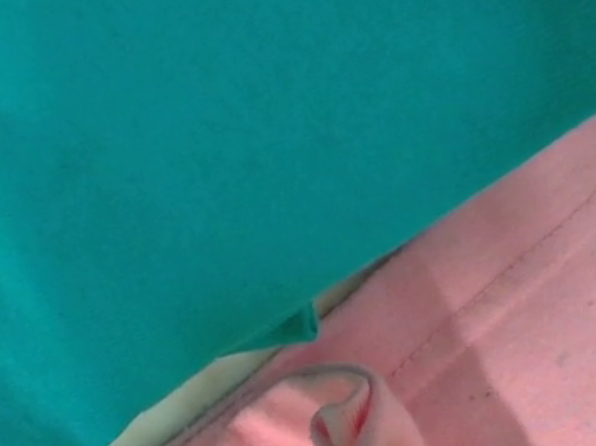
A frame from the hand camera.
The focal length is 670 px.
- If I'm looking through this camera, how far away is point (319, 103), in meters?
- 0.073 m
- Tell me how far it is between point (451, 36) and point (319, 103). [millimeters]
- 16 mm
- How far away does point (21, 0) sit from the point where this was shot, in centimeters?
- 7.9 cm
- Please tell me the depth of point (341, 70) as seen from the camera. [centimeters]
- 7.3 cm
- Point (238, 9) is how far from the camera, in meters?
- 0.074 m
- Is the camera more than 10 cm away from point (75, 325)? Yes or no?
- no
